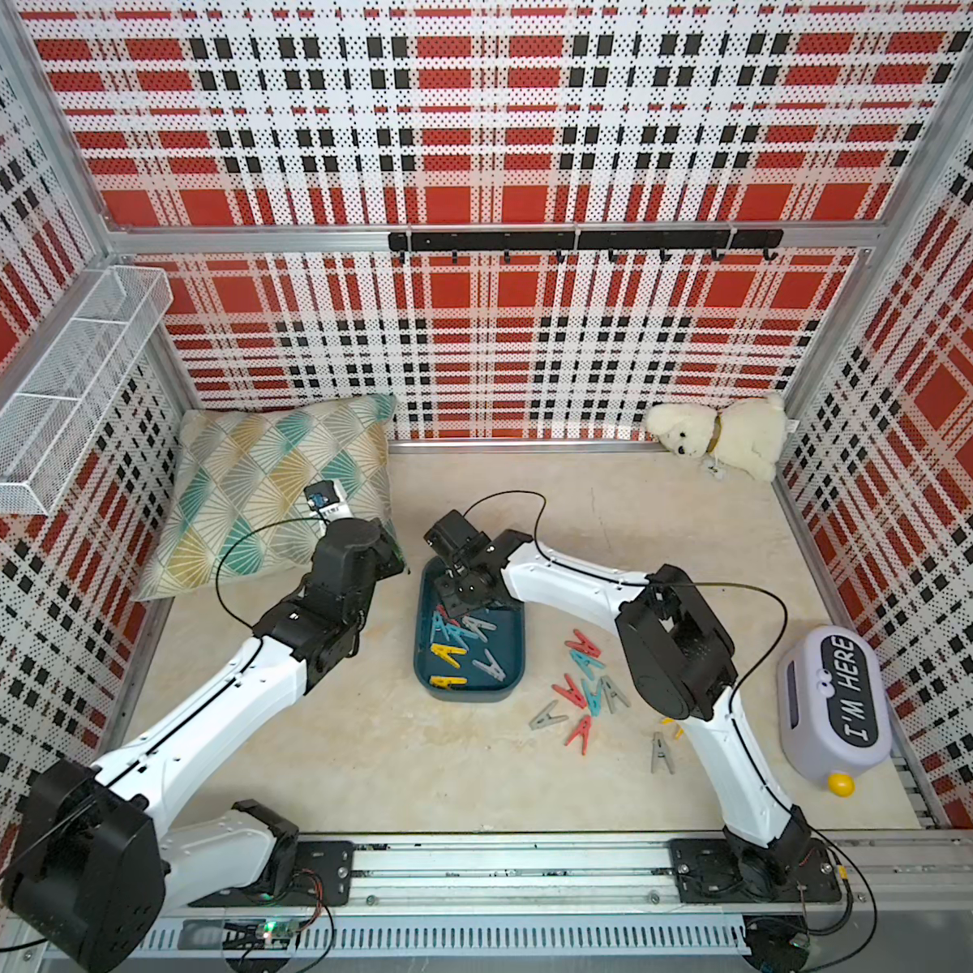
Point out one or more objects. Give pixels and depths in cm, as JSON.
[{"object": "grey clothespin bottom", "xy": [658, 747], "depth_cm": 84.8}, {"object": "white plush dog", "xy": [749, 439], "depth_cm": 115.9}, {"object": "red clothespin bottom", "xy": [585, 728], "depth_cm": 86.6}, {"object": "teal clothespin", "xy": [585, 664], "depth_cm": 93.0}, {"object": "white wire mesh shelf", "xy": [26, 459], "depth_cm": 70.4}, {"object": "black hook rail", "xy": [557, 242], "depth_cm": 91.0}]
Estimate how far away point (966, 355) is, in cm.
79.6
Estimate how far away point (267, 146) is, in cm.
83.0
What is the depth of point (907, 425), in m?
0.907
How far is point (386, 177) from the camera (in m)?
0.863
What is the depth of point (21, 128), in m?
0.768
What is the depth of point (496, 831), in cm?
79.0
